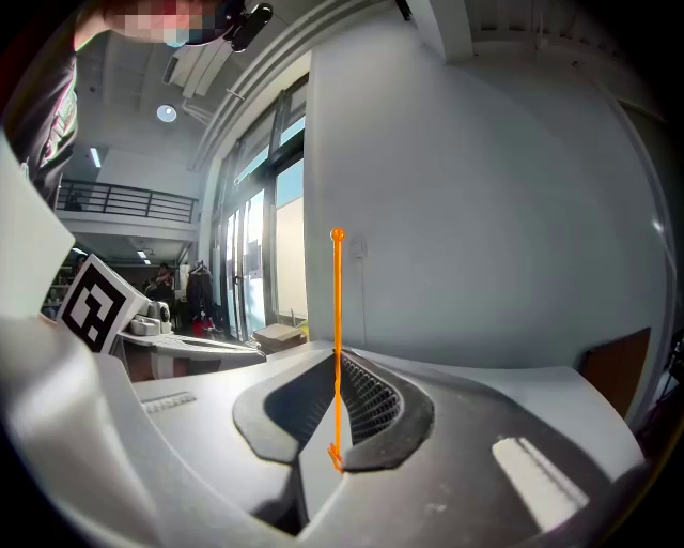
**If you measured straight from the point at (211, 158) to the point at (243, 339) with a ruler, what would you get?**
15.7 feet

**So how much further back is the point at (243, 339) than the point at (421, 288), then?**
4.9 feet

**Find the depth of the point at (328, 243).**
3.1 feet

